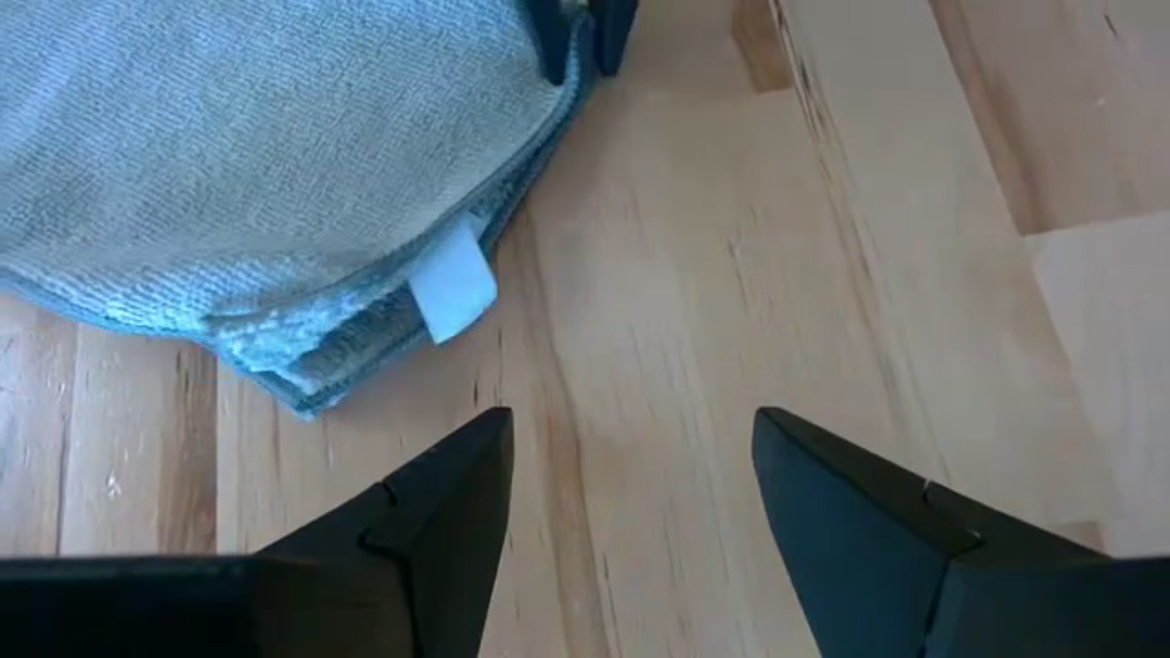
### I'd like to know the width of the white tag. Give it in cm. Digits only.
2.0

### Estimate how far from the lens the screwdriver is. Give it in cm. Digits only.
Not in the image

